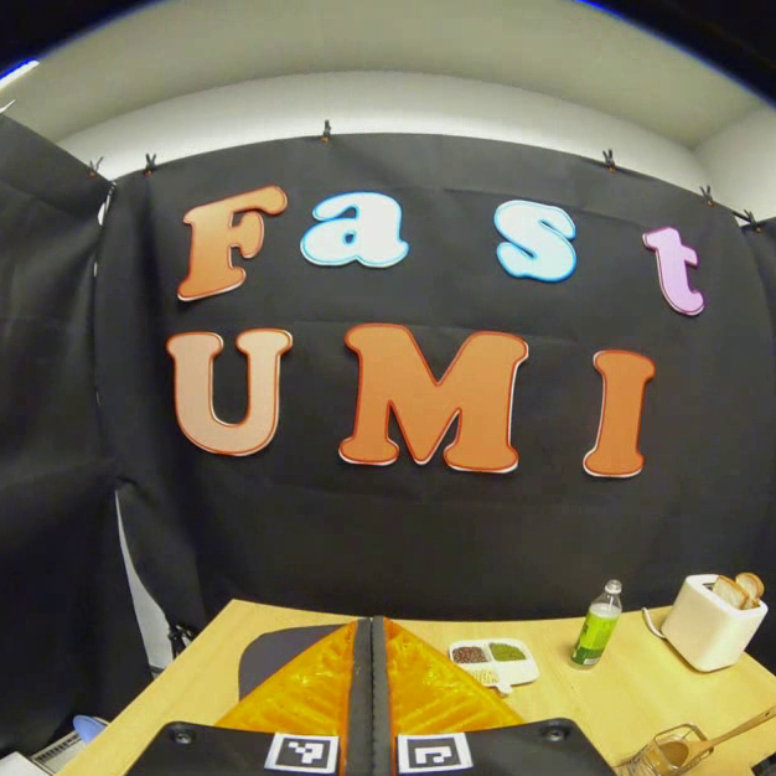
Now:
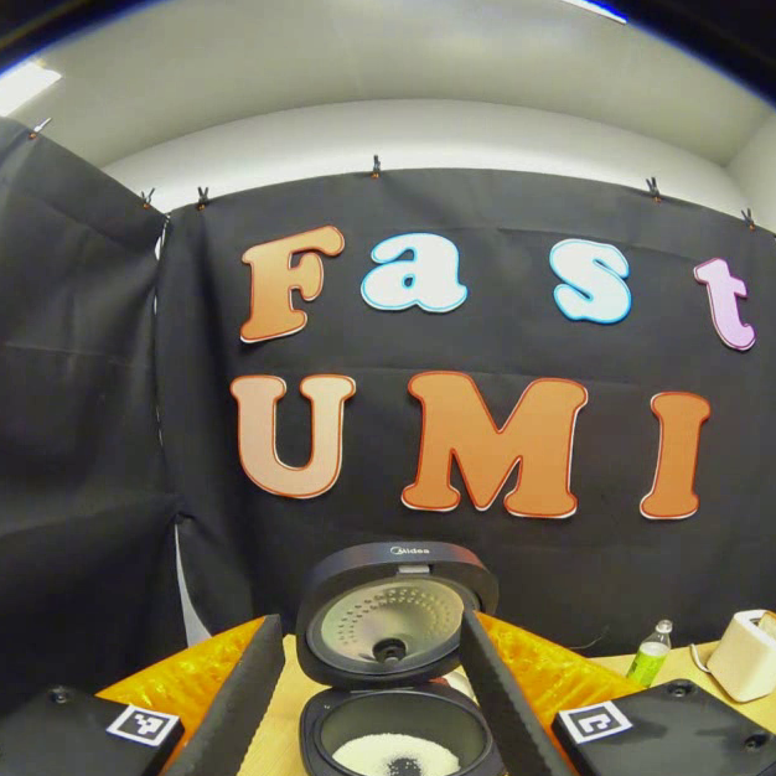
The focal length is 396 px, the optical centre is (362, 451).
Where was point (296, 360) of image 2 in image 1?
[234, 316]
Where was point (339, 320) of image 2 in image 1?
[277, 276]
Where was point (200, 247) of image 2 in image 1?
[143, 211]
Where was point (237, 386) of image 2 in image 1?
[173, 343]
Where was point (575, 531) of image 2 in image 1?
[518, 487]
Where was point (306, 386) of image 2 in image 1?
[243, 341]
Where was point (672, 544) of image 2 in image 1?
[618, 503]
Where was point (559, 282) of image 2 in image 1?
[503, 240]
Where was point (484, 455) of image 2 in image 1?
[422, 408]
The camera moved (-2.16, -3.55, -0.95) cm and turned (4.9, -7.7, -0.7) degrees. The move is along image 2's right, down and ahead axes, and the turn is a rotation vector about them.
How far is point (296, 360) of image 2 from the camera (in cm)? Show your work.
In image 1: (234, 316)
Lens distortion: too large to triangulate
Estimated depth ≈ 88.6 cm
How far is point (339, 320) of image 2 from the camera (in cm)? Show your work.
In image 1: (277, 276)
Lens distortion: too large to triangulate
Estimated depth ≈ 84.2 cm
